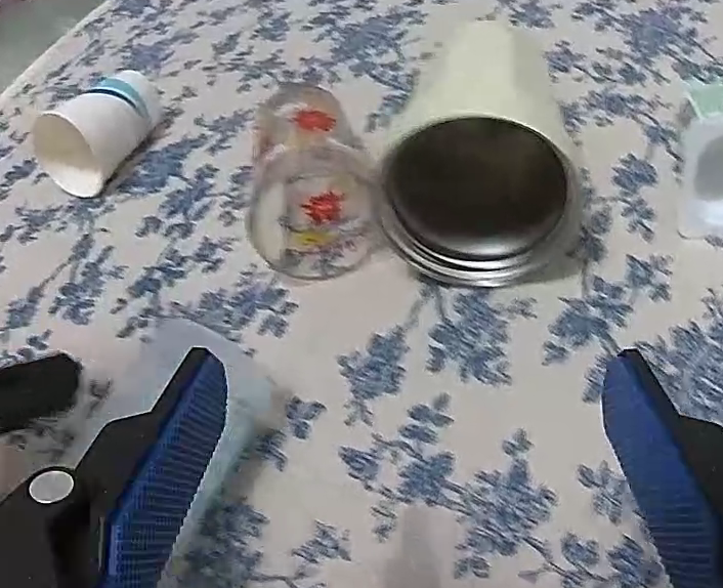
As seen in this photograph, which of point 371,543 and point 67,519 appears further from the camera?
point 371,543

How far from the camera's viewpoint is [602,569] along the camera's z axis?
194mm

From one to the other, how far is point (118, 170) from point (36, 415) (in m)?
0.306

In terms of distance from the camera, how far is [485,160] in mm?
273

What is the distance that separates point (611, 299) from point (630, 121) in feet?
0.450

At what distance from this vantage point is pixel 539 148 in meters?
0.264

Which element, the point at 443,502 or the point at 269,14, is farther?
the point at 269,14

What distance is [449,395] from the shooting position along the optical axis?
25.7cm

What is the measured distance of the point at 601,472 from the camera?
21.8cm

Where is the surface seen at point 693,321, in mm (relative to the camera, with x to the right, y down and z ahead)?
(143, 16, 248)

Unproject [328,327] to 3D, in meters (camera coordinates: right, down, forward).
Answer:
(-0.016, 0.016, 0.295)

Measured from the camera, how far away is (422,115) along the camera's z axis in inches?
9.49

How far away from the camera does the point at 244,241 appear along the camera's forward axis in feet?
1.145

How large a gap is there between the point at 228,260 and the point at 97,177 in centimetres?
13.5

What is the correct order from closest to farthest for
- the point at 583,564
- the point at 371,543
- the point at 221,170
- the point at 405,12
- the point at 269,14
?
the point at 583,564
the point at 371,543
the point at 221,170
the point at 405,12
the point at 269,14

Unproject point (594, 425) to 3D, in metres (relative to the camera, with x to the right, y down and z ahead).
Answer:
(0.089, 0.053, 0.231)

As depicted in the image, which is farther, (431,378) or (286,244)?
(286,244)

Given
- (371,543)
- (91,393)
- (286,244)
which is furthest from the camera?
(286,244)

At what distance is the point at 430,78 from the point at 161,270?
0.601 ft

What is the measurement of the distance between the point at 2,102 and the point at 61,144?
286 mm

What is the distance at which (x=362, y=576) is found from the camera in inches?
8.48

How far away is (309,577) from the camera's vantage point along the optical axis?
21.9cm

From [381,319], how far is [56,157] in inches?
10.92
